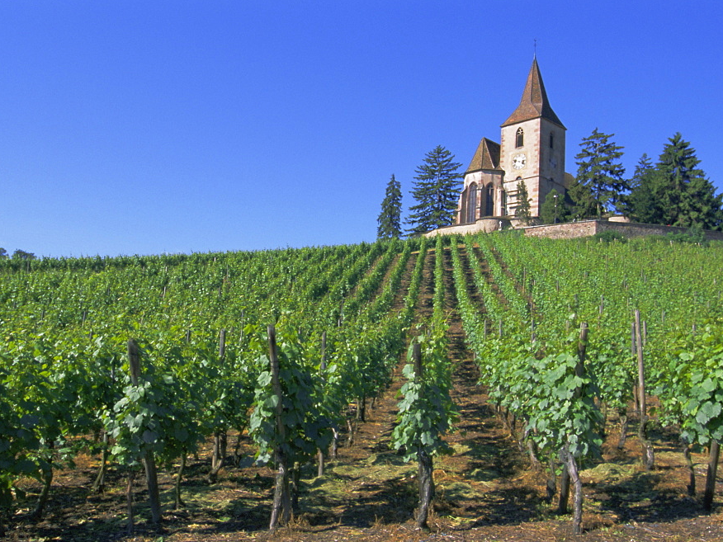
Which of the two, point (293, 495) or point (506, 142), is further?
point (506, 142)

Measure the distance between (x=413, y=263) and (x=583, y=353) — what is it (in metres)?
28.6

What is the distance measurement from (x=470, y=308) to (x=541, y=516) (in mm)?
10938

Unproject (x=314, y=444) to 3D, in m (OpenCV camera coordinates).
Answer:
(-0.51, 1.90, 5.97)

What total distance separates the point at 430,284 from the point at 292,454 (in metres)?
23.4

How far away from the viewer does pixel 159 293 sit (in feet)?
78.9

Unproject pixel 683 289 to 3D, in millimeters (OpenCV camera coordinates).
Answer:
(12765, 722, 21474)

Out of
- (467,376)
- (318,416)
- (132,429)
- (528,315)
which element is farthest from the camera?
(528,315)

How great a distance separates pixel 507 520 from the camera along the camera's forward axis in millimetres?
6141

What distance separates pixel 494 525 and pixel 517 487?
1.47 meters

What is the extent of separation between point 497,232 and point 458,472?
121 feet

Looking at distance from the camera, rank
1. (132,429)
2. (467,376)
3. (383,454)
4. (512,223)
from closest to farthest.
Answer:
(132,429)
(383,454)
(467,376)
(512,223)

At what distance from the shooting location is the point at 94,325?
11.7m

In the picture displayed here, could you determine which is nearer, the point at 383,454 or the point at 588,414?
the point at 588,414

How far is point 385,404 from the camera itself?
495 inches

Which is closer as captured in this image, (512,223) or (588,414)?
(588,414)

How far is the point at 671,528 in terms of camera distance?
19.3ft

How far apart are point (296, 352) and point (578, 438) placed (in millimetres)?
3200

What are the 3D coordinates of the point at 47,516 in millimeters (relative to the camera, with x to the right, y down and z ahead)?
(-3393, 2650, 5894)

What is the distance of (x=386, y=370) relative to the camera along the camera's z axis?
11.9 m

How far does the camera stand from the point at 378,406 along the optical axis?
12354mm

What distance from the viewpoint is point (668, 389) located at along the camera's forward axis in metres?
7.78

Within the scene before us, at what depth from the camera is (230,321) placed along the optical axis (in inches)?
542
